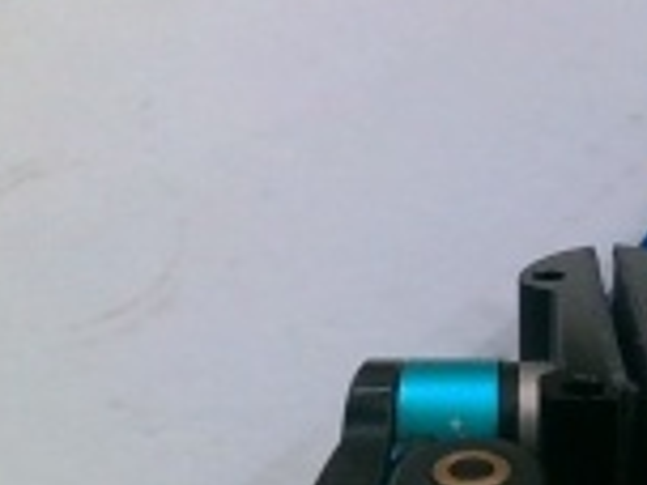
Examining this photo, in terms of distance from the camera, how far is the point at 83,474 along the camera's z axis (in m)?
0.188

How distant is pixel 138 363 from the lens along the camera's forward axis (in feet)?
0.668

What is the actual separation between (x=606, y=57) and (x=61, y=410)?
0.534 ft

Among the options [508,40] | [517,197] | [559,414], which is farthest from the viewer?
[508,40]

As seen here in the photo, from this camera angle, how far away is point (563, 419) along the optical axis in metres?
0.077

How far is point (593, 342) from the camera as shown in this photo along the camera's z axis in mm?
85

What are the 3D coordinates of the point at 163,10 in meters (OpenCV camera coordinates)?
(-0.043, -0.065, 0.282)

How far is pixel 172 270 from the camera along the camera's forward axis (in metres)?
0.219

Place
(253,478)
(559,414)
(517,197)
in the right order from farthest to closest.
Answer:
(517,197) > (253,478) > (559,414)

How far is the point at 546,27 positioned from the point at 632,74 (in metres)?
0.030

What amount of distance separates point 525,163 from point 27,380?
0.399 ft

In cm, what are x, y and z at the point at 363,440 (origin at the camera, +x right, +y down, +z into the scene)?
(0.4, 1.8, 8.5)

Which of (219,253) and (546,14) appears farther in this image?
(546,14)

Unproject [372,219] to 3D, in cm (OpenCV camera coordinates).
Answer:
(1.2, -0.5, 22.1)

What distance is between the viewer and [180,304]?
21.2 centimetres

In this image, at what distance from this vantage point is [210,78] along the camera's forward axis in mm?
261

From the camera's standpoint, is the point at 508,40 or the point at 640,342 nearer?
the point at 640,342

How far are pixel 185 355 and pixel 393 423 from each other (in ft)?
0.402

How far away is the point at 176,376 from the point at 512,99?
0.365 ft

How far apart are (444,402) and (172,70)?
0.643 feet

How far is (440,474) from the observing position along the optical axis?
7.0cm

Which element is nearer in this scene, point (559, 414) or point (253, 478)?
point (559, 414)

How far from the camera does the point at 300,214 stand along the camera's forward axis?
0.225 m
